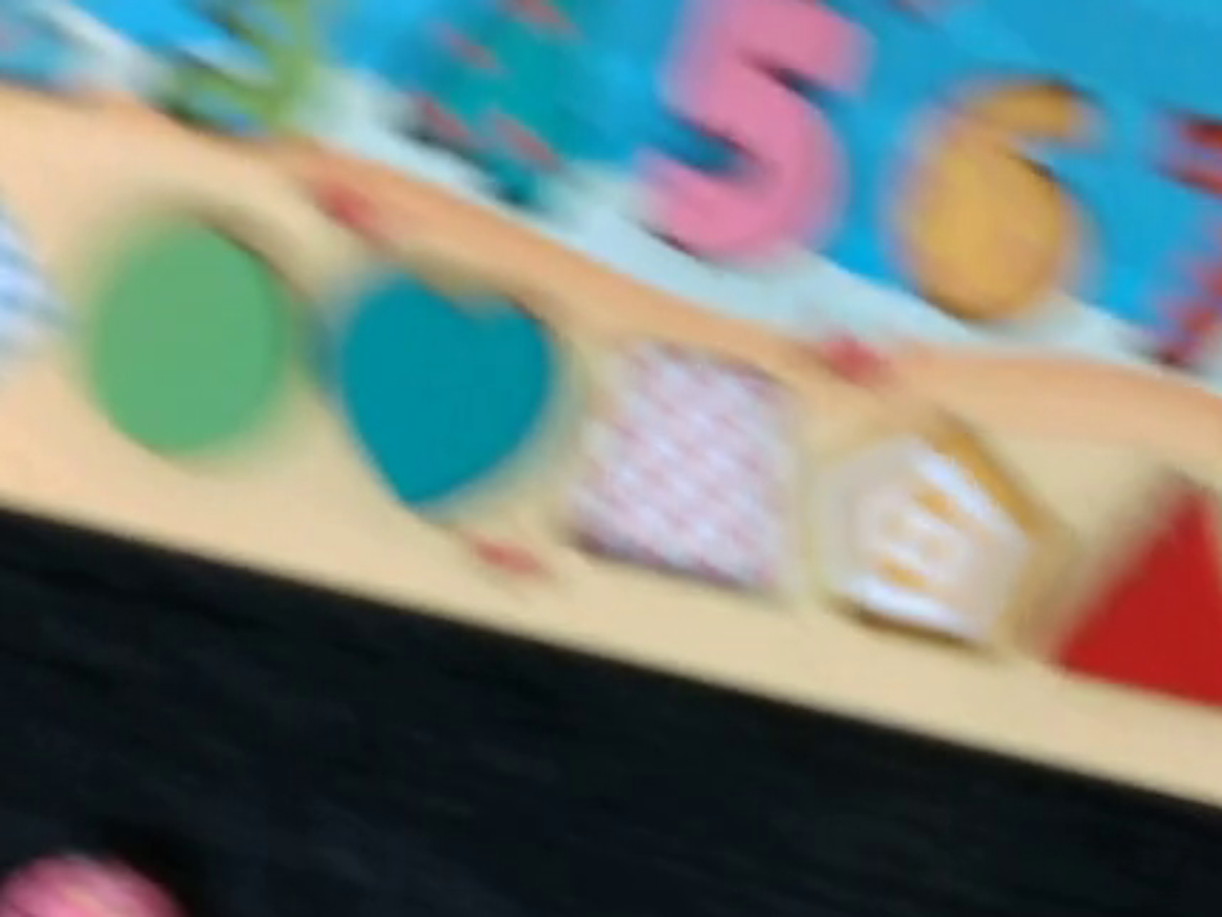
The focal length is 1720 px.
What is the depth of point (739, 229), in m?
0.262
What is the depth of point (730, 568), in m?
0.269
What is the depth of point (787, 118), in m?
0.261
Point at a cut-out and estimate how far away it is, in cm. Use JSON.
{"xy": [682, 494], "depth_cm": 27.0}
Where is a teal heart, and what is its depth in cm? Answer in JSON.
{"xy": [448, 380], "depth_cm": 26.0}
